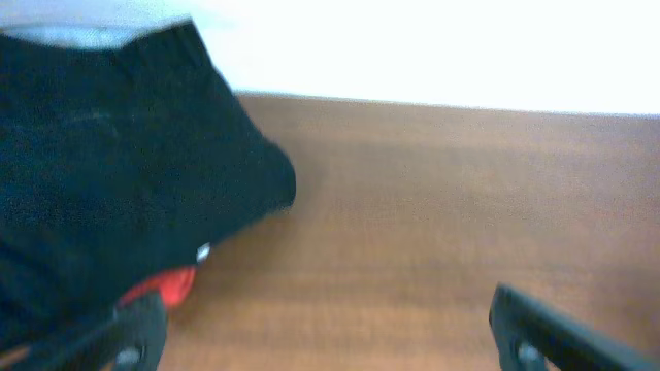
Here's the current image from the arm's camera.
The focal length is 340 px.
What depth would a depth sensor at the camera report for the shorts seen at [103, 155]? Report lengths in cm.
about 24.1 centimetres
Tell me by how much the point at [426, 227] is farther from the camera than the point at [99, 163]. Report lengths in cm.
about 18.0 centimetres
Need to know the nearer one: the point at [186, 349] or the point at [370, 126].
the point at [186, 349]
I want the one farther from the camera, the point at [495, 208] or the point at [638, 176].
the point at [638, 176]
